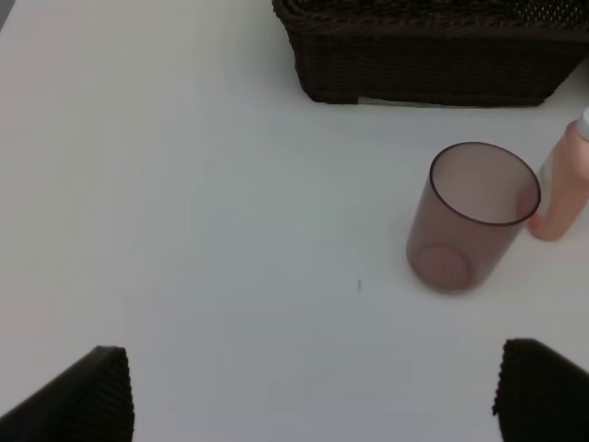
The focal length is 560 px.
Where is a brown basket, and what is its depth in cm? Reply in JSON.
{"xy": [456, 52], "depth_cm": 49.0}
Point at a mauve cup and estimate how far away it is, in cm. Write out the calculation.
Pixel: (481, 192)
Edges: (418, 276), (509, 151)
Span in pixels = √((509 − 418)² + (276 − 151)²) = 155 px
True span ≈ 11.3 cm
Distance from the camera = focal length × true span / span in pixels = 560 × 11.3 / 155 = 40.8 cm
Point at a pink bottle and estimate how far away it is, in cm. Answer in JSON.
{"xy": [563, 175], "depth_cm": 42.5}
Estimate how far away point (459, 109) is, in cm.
56.4
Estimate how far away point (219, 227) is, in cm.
46.6
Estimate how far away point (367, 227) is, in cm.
47.2
